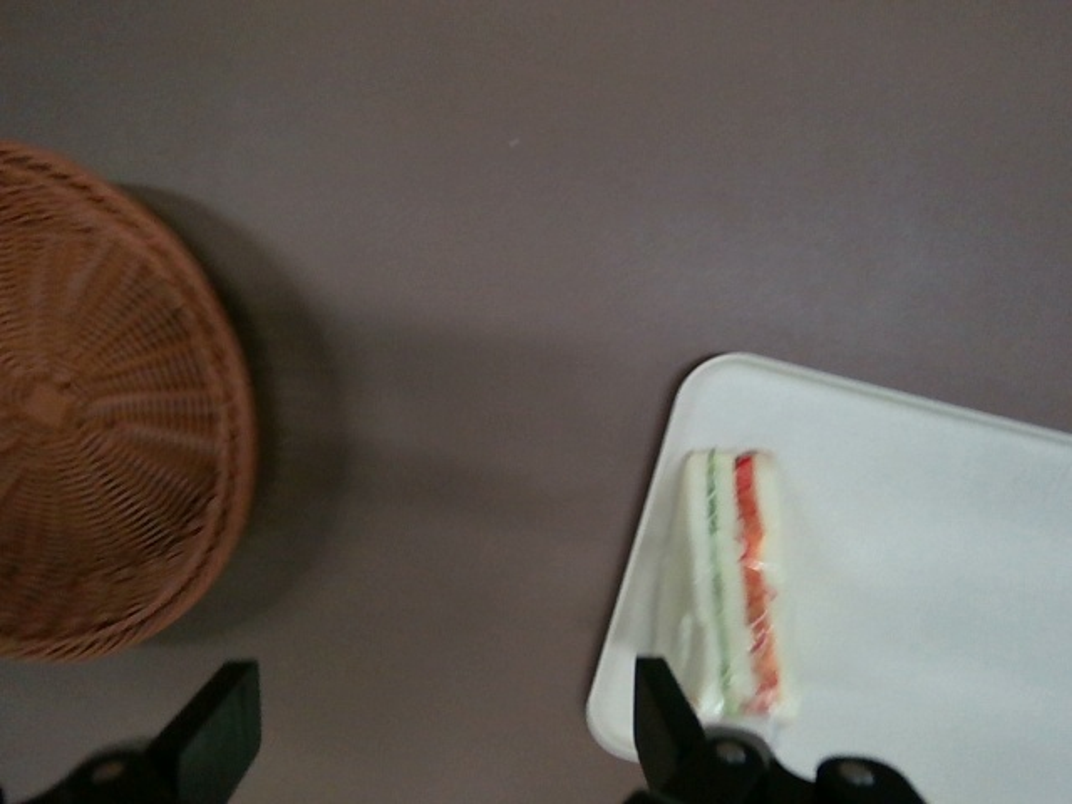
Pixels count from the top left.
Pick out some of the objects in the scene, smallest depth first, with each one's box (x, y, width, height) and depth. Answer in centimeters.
1. wrapped sandwich: [653, 451, 143, 271]; 31.5 cm
2. white tray: [588, 355, 484, 449]; 38.3 cm
3. brown wicker basket: [0, 142, 256, 518]; 39.3 cm

